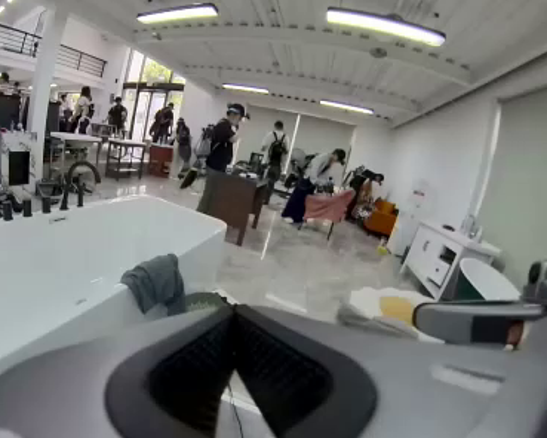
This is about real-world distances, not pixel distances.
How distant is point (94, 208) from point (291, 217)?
3099 mm

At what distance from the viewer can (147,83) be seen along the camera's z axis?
3.918 metres

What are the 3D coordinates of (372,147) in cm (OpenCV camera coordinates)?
(239.5, -163.1, 510.2)

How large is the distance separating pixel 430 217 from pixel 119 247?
13.086 feet

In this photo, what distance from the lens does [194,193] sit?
390.2cm

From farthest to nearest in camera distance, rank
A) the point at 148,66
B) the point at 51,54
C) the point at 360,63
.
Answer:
the point at 148,66, the point at 360,63, the point at 51,54

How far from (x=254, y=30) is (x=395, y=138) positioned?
4060 mm

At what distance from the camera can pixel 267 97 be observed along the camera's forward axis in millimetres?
4593

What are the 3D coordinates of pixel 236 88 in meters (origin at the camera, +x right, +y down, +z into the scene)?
(-0.747, -2.952, 4.505)

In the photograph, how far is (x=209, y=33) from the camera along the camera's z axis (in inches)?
100.51

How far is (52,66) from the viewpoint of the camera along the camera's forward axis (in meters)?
1.628

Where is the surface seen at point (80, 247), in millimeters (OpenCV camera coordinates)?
(-1015, 177, 920)

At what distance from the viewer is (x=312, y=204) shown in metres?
3.459

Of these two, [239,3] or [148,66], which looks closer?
[239,3]

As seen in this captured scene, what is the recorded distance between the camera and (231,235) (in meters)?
2.654

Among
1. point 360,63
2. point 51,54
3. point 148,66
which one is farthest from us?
point 148,66

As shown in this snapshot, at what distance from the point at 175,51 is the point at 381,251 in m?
5.350

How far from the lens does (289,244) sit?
288.6 centimetres

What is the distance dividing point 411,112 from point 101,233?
17.595 ft

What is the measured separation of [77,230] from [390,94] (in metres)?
5.291

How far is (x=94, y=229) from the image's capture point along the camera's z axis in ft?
3.264

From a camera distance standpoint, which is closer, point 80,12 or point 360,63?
point 80,12

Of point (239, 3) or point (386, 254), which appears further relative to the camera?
point (386, 254)
